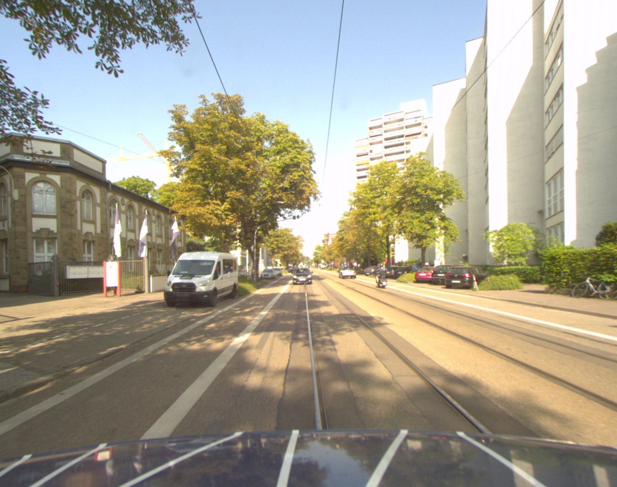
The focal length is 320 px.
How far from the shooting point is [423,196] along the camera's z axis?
30.4 meters

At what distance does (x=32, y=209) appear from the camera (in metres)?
19.1

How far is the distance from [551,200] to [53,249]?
3805 cm

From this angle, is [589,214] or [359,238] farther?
[359,238]

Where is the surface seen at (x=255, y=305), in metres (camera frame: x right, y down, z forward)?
(-2.42, 2.83, 14.27)

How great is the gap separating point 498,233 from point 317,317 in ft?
75.5

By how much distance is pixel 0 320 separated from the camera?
9662 millimetres

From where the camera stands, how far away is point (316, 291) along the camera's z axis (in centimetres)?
1991

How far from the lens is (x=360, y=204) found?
44.4 metres

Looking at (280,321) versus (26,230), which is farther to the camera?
(26,230)

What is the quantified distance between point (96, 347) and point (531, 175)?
33.8m

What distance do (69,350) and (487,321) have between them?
1046 centimetres

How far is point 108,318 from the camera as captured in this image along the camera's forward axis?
10.4m

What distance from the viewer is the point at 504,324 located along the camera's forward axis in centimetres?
862

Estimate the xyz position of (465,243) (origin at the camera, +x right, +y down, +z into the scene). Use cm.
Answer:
(2032, 11, 4272)

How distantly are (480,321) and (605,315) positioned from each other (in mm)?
4039

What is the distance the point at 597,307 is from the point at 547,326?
4429mm

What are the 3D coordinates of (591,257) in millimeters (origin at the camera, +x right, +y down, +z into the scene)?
(11050, 598, 13042)

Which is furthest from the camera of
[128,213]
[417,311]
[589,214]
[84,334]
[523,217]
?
[523,217]

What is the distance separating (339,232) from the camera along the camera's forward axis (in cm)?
7130

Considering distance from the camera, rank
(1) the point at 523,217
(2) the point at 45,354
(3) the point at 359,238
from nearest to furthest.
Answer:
(2) the point at 45,354, (1) the point at 523,217, (3) the point at 359,238

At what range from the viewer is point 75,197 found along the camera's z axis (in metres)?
20.5

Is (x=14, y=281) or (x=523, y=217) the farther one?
(x=523, y=217)
